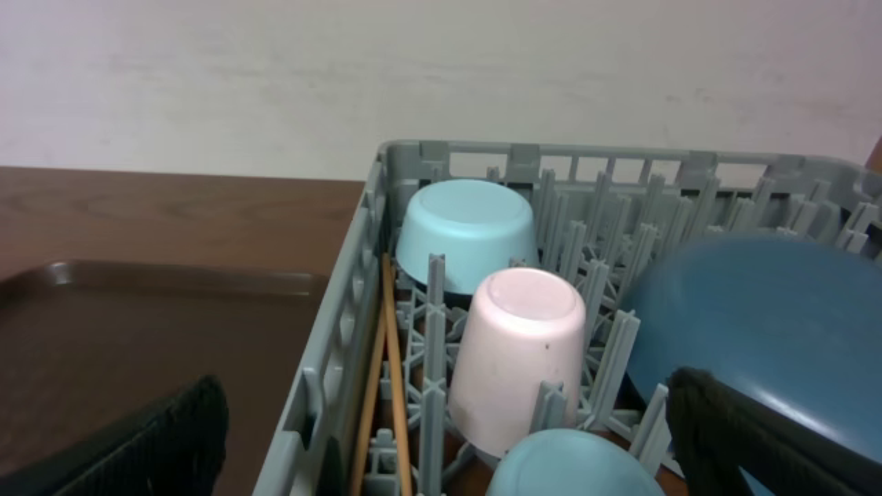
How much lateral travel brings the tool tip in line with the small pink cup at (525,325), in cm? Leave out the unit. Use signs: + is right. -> +4.1
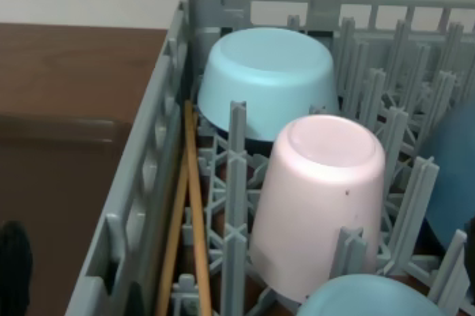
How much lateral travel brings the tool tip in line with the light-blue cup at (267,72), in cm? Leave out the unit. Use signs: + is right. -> +1.9
